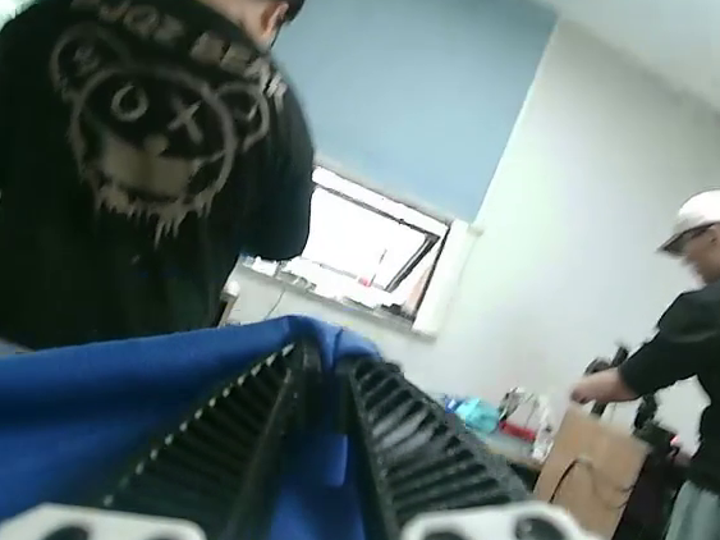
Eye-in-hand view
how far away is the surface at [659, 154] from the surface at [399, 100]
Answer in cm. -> 142 cm
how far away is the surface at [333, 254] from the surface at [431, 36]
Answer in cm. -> 106 cm
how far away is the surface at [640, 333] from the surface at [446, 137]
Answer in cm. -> 144 cm
